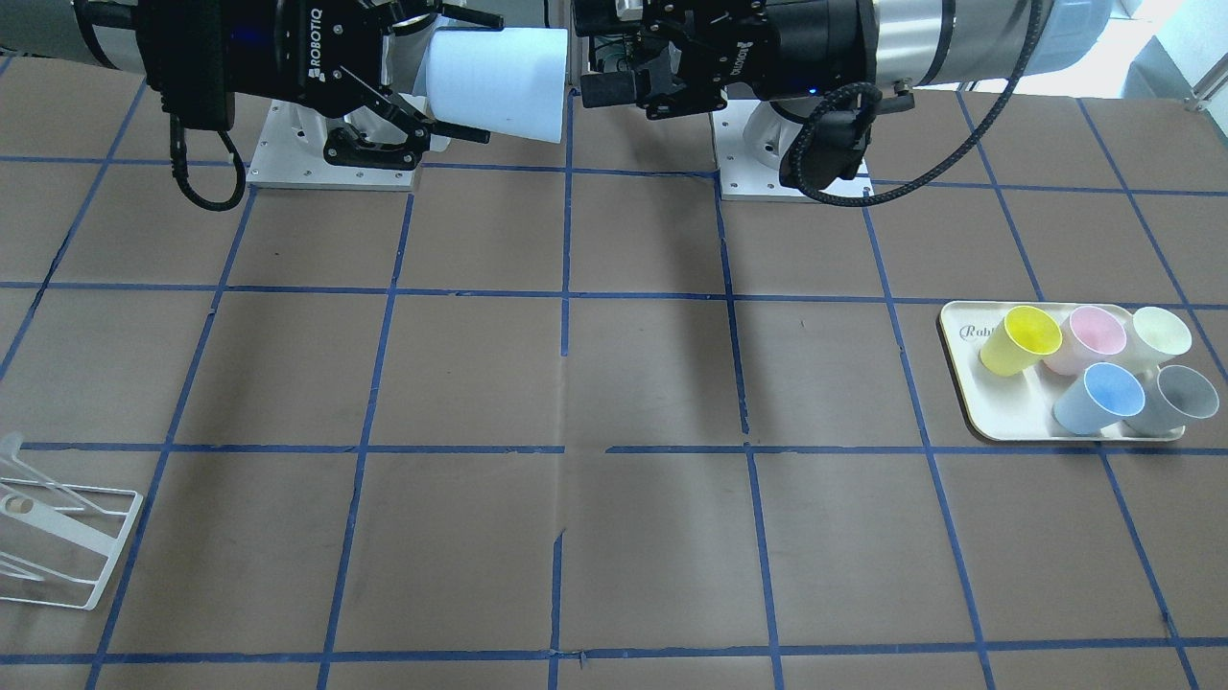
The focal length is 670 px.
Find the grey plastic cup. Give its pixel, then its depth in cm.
(1175, 400), 86.6 cm
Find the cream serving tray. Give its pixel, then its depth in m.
(1020, 406), 0.907 m
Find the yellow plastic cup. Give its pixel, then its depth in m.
(1025, 334), 0.920 m
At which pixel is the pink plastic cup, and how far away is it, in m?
(1089, 334), 0.919 m
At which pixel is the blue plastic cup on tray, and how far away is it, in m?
(1103, 394), 0.871 m
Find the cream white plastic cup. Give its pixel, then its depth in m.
(1154, 336), 0.920 m
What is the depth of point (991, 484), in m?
0.86
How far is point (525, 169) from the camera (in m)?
1.08
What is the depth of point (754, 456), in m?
0.86
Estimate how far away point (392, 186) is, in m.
1.05
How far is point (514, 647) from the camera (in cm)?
73.5
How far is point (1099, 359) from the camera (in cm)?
87.4
